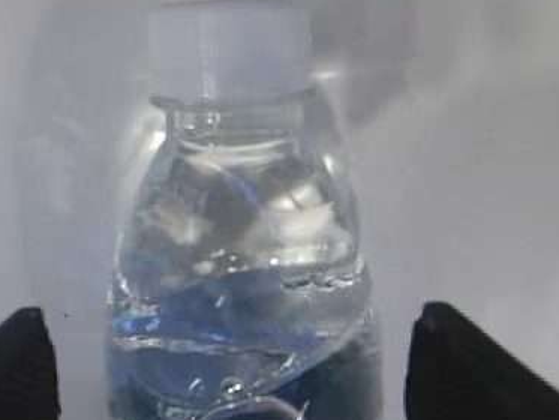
[request] Check whether the distance from the camera to the spot at pixel (391, 218) is below 0.4 m. True or false?
[reply] True.
[request] Which sits further from the lens, the spot at pixel (224, 410) or the spot at pixel (504, 18)?
[reply] spot at pixel (504, 18)
[request] Next, the distance between the spot at pixel (391, 218) and the spot at pixel (224, 410). Use m. Leave out the unit.
[reply] 0.073
[request] how far away is the spot at pixel (375, 378) from the spot at pixel (504, 18)
Use m. Leave out the unit.
[reply] 0.099
